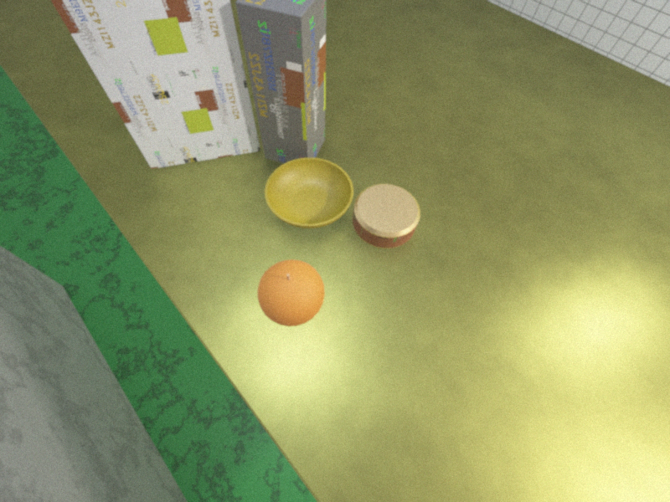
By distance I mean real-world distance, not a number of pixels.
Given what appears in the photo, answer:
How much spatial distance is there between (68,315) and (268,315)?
1.22m

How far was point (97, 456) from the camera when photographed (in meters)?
0.78

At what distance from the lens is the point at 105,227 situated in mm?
1514

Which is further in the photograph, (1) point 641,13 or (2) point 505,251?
(1) point 641,13

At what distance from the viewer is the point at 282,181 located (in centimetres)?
48.3

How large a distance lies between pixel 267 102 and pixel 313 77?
0.215ft

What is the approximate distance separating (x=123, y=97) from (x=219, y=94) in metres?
0.11

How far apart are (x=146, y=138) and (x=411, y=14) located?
2.063 feet

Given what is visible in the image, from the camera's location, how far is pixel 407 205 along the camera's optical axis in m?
0.44

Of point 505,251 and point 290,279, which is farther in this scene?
point 505,251

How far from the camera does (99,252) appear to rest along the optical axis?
57.09 inches

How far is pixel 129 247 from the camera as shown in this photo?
146.7cm

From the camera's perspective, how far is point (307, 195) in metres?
0.48

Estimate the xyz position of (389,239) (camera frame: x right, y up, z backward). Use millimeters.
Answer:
(68, 14, -426)

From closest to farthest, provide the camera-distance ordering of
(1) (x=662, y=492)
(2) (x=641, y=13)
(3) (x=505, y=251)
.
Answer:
(1) (x=662, y=492) → (3) (x=505, y=251) → (2) (x=641, y=13)

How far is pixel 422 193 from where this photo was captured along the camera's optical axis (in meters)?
0.50

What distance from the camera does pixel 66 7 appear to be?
1.062ft

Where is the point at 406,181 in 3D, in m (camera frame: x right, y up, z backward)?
(0.105, 0.102, -0.509)

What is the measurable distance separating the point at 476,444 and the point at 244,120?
47.5cm

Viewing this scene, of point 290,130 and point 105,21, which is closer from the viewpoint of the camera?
point 105,21

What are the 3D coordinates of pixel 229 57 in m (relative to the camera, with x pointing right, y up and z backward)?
(-0.122, 0.225, -0.401)

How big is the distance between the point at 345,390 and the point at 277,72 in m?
0.36

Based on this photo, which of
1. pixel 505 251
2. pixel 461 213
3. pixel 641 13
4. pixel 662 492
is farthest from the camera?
pixel 641 13
